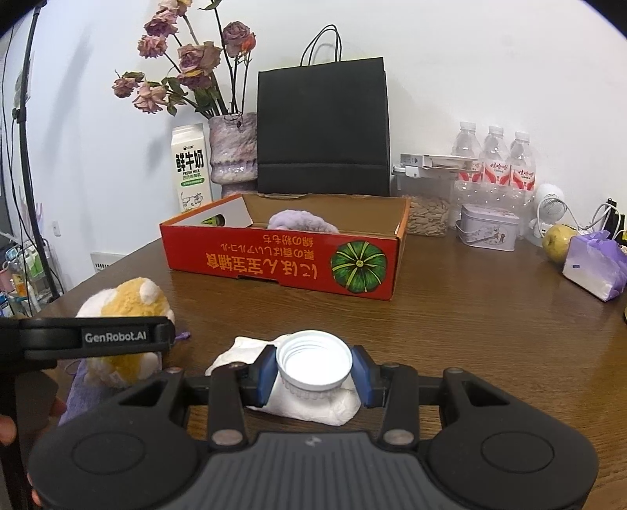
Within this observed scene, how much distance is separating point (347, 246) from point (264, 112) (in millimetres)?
379

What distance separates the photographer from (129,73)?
1.435ft

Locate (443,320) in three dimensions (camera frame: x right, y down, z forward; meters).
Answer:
(0.128, 0.037, 0.271)

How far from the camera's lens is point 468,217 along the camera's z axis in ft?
1.453

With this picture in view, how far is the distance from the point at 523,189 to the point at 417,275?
0.343 metres

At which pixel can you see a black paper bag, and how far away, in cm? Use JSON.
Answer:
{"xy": [323, 126], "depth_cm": 47.1}

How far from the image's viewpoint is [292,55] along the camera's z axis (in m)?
0.505

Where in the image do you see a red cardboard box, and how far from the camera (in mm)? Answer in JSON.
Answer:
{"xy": [281, 255], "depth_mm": 323}

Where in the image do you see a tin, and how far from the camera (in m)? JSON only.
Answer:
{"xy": [488, 227], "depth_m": 0.432}

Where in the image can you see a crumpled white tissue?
(313, 403)

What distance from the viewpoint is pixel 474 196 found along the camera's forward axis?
1.603ft

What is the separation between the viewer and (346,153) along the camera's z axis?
1.571 ft

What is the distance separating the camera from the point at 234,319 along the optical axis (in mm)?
287

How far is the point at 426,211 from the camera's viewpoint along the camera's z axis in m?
0.483

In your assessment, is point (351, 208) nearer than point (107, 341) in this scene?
No

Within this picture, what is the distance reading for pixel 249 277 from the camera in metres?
0.367

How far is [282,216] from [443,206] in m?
0.294

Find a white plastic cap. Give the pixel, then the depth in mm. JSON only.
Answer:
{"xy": [313, 357], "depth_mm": 133}

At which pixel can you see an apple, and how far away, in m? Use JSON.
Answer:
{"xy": [559, 237], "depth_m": 0.359}

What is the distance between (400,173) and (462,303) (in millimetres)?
270

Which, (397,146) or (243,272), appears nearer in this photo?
(243,272)

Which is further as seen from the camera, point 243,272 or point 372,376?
point 243,272

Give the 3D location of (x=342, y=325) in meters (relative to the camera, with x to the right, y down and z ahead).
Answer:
(0.026, 0.039, 0.271)
